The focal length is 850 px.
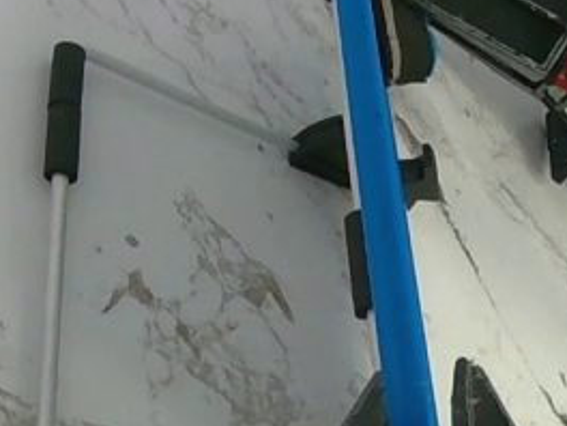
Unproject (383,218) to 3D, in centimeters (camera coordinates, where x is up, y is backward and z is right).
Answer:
(-0.1, -12.0, 1.4)

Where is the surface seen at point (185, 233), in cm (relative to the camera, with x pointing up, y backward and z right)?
(-0.8, -31.4, -3.4)

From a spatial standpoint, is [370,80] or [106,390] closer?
[370,80]

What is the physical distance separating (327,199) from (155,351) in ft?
0.40

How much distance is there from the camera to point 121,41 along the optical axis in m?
0.34

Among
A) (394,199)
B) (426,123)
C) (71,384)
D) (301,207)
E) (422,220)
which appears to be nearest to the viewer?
(394,199)

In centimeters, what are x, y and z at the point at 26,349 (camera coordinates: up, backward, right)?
(-4.0, -25.5, -7.2)

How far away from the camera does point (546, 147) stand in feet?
1.79

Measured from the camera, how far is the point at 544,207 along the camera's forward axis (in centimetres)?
50.6

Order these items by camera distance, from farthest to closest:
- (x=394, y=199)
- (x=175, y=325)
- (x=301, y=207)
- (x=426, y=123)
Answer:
(x=426, y=123)
(x=301, y=207)
(x=175, y=325)
(x=394, y=199)

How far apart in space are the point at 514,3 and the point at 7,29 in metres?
0.20

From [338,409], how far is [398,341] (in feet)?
0.70

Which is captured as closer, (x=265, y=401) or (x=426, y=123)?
(x=265, y=401)

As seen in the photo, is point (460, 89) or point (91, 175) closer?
point (91, 175)

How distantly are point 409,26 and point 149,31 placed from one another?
0.356 ft

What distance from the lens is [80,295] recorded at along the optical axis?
0.28m

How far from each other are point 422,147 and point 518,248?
9.0cm

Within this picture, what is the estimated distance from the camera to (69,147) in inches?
11.61

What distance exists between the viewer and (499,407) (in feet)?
0.39

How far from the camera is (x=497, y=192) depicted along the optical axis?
476 millimetres

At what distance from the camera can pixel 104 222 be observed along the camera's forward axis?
0.965 feet

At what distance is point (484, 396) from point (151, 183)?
209mm

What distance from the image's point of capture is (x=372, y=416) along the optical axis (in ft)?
0.38
